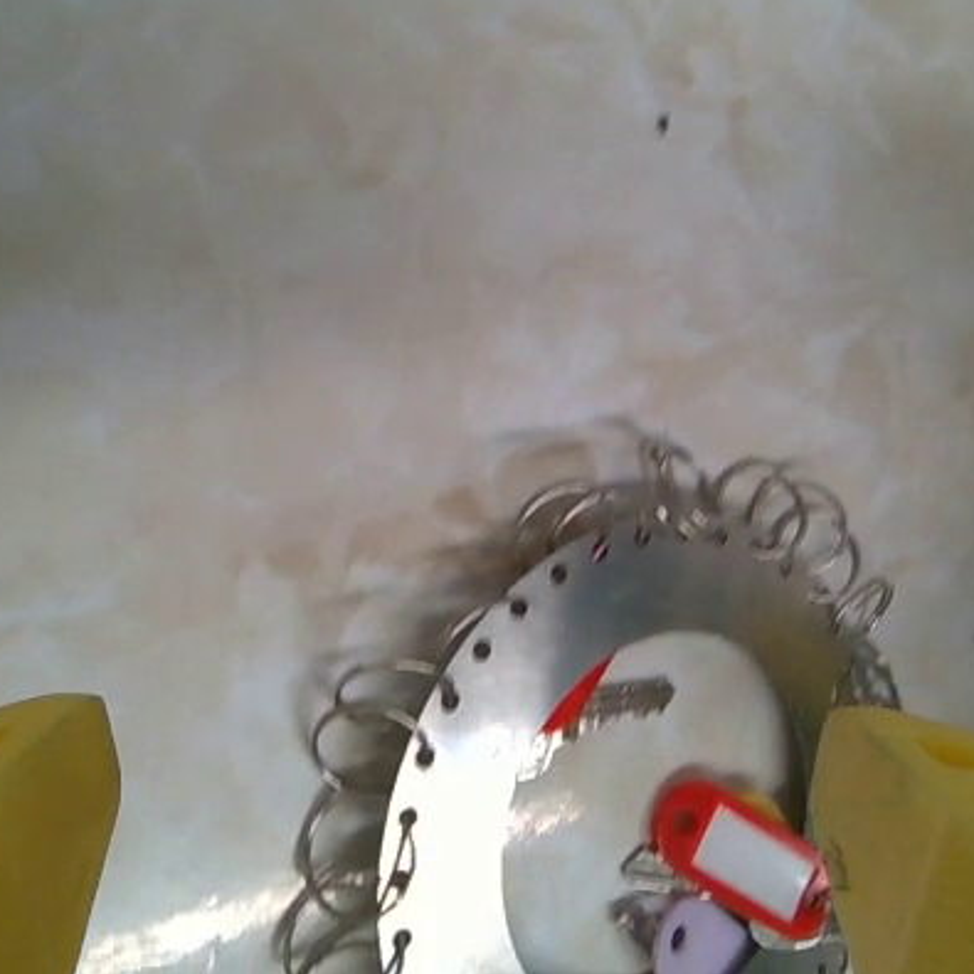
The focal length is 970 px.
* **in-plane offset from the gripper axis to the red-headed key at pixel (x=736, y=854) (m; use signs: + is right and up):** [+0.063, -0.123]
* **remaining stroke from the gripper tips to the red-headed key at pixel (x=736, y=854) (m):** 0.086
